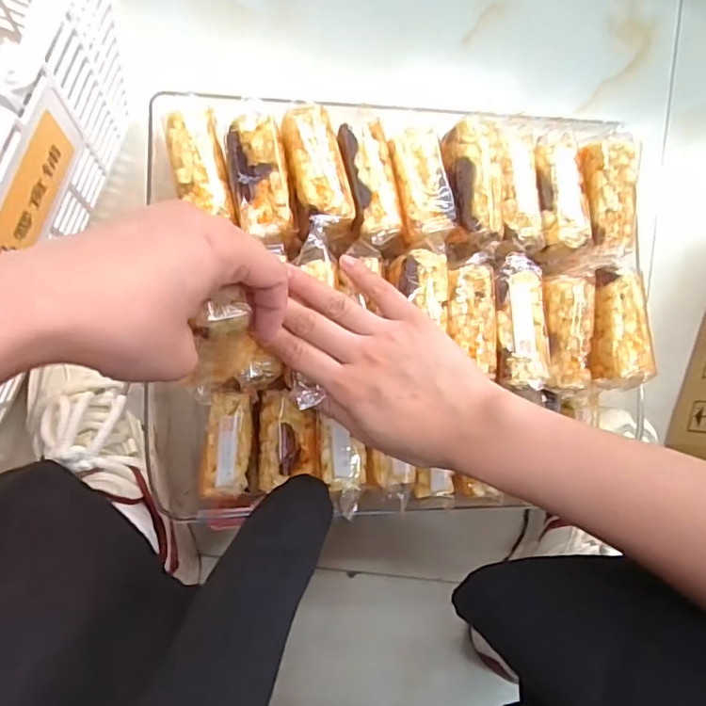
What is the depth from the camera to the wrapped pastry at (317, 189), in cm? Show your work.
Edges: (308, 105), (336, 254)
Physical span across the line of sight: about 9.9 cm
Apparent span = sqrt((336 - 308)^2 + (254 - 105)^2) = 152 px
Focal length: about 550 px
Depth = focal length * physical span / apparent span = 550 * 9.9 / 152 = 35.8 cm
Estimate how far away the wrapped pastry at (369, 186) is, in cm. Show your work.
Edges: (358, 124), (382, 250)
Physical span across the line of sight: about 8.5 cm
Apparent span = sqrt((382 - 358)^2 + (250 - 124)^2) = 128 px
Depth = focal length * physical span / apparent span = 550 * 8.5 / 128 = 36.5 cm
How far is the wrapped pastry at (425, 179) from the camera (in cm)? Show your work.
Edges: (412, 128), (434, 244)
Physical span across the line of sight: about 7.8 cm
Apparent span = sqrt((434 - 412)^2 + (244 - 128)^2) = 118 px
Depth = focal length * physical span / apparent span = 550 * 7.8 / 118 = 36.4 cm
